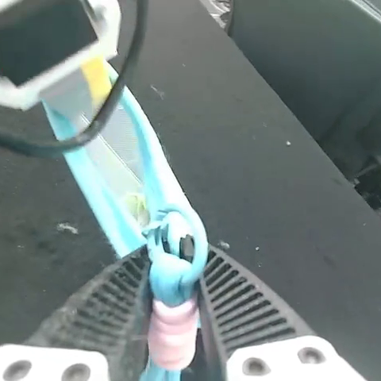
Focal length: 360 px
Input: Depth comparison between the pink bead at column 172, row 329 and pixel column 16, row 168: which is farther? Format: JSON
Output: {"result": "pixel column 16, row 168"}
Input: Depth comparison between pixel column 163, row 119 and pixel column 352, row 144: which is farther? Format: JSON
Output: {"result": "pixel column 352, row 144"}
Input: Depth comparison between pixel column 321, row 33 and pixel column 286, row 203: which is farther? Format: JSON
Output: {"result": "pixel column 321, row 33"}
